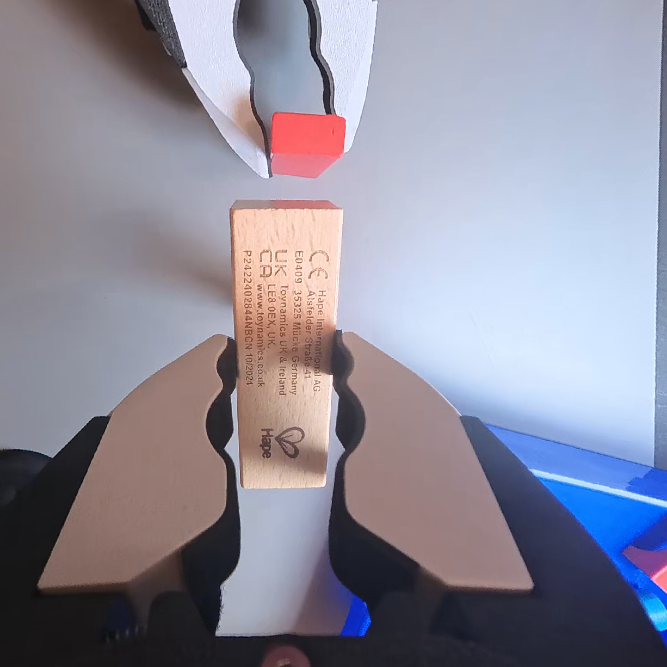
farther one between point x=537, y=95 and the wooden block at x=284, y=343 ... Point x=537, y=95.
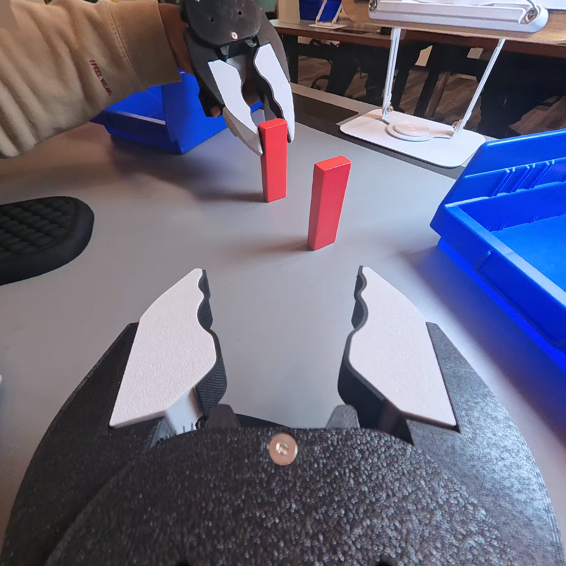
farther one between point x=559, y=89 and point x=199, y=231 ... Point x=559, y=89.
